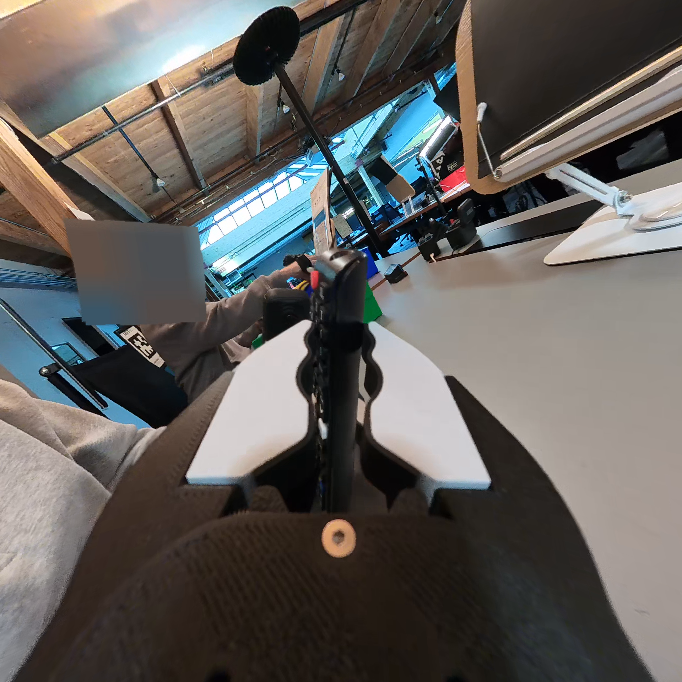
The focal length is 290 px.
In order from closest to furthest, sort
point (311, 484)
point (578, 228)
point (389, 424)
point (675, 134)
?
point (389, 424)
point (311, 484)
point (578, 228)
point (675, 134)

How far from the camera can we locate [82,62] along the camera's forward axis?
66.77 inches

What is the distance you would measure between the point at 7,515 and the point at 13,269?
5315 mm

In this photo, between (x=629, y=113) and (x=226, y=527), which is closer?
(x=226, y=527)

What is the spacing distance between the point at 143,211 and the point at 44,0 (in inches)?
137.46

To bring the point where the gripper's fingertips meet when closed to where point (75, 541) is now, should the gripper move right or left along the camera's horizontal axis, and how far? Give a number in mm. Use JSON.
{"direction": "left", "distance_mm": 223}

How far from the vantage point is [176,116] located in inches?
133.47

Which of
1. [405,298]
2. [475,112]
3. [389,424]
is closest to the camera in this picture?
[389,424]

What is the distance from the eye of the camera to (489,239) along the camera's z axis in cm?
63.1

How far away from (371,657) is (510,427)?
0.721 ft

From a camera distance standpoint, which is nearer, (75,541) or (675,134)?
(75,541)

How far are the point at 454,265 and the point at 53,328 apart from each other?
5.363m

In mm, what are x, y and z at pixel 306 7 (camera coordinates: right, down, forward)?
(-413, -4018, 3448)

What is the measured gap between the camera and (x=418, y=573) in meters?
0.047

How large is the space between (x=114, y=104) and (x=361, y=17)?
3723 millimetres

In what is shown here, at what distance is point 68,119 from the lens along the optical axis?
1.727m

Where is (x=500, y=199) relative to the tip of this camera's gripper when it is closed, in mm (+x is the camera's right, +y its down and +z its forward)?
(1250, -1101, 2095)

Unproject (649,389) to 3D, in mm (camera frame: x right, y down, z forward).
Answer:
(195, 31, 181)

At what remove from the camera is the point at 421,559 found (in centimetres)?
4.8

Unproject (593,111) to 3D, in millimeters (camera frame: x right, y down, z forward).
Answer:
(225, -205, 255)

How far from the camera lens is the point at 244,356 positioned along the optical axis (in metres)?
1.113

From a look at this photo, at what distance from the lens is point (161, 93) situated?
304.8 cm

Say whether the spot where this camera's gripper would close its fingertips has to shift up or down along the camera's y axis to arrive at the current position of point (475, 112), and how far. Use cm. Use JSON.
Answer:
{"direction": "up", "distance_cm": 29.1}

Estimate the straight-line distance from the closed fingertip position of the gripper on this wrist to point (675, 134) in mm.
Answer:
2233

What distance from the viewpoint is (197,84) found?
297.3cm

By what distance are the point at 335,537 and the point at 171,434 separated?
0.159 ft

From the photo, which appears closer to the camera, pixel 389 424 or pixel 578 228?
pixel 389 424
